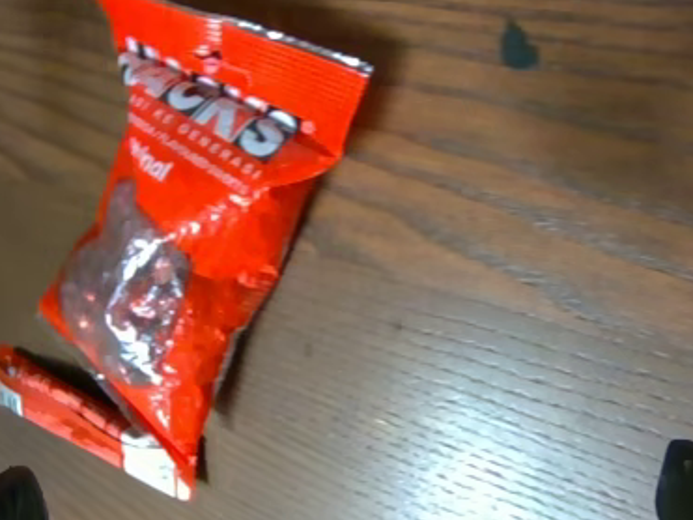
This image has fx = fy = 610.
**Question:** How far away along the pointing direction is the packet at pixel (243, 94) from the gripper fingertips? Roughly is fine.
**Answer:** 0.14 metres

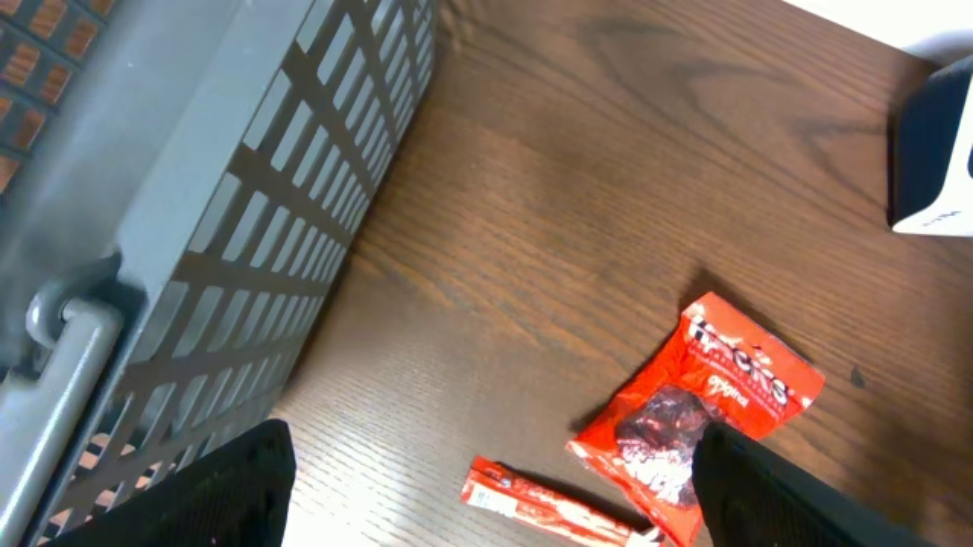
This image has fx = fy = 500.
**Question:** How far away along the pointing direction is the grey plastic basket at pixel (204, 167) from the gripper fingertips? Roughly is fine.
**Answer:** 0.05 metres

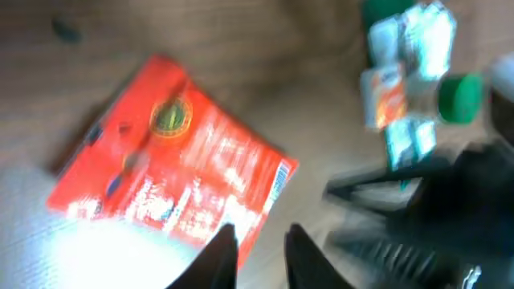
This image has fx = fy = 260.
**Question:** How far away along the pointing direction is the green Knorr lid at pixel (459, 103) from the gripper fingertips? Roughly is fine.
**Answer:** 0.24 metres

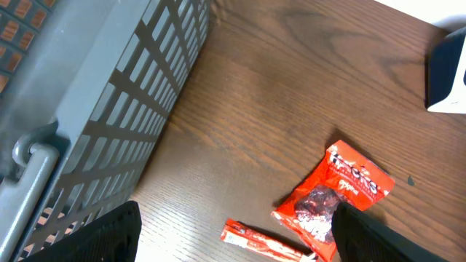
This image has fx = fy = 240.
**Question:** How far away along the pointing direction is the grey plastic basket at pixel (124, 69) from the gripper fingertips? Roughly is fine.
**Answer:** 0.09 metres

